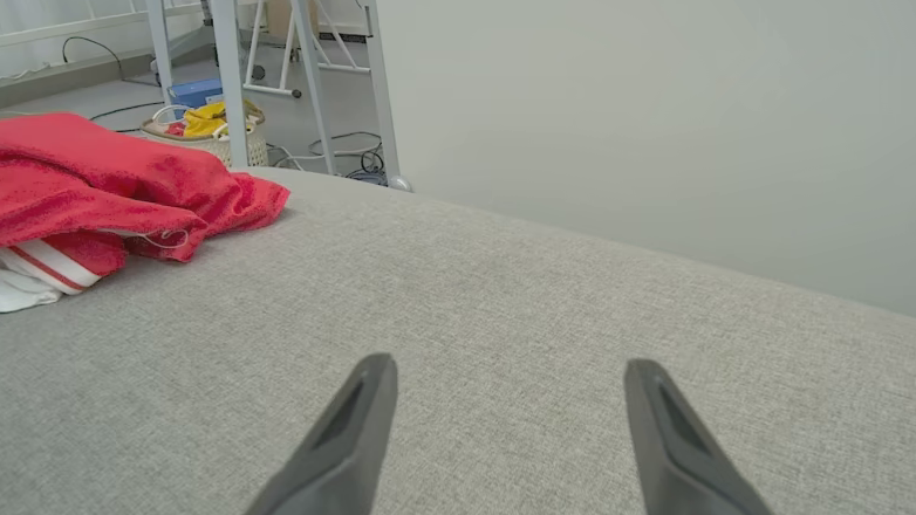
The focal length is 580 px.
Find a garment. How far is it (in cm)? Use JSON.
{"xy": [14, 203], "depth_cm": 29.7}
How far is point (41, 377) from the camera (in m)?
0.268
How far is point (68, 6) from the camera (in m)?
2.525
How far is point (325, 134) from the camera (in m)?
1.453
